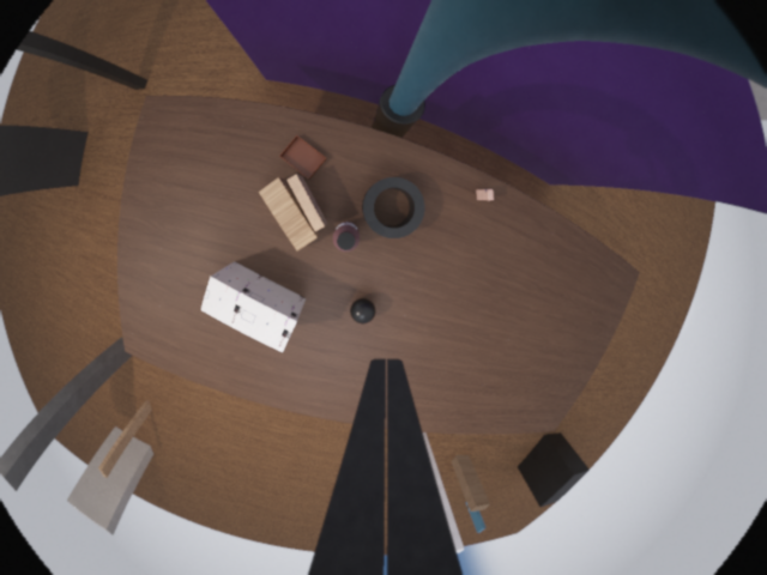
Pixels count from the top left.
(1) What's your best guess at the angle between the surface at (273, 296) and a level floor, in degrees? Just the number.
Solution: 90
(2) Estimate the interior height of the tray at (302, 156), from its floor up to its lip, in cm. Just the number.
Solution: 1.2
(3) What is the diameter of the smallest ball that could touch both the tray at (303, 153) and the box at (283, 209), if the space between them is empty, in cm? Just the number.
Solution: 3.0
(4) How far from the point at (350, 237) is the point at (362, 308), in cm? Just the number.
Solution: 15.8
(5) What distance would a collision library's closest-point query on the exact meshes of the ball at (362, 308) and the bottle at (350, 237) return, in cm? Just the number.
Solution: 10.9
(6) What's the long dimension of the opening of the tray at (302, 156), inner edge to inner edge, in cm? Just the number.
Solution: 7.4
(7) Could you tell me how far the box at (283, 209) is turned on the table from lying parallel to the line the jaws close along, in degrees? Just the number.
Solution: 60
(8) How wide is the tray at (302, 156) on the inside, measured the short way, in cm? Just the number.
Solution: 5.0
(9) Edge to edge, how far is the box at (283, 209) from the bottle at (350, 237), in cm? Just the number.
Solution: 3.1
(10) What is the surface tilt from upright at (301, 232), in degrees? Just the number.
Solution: 90
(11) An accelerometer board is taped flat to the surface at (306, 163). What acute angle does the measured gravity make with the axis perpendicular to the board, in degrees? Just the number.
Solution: 1
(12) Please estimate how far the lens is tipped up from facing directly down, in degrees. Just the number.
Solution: 20
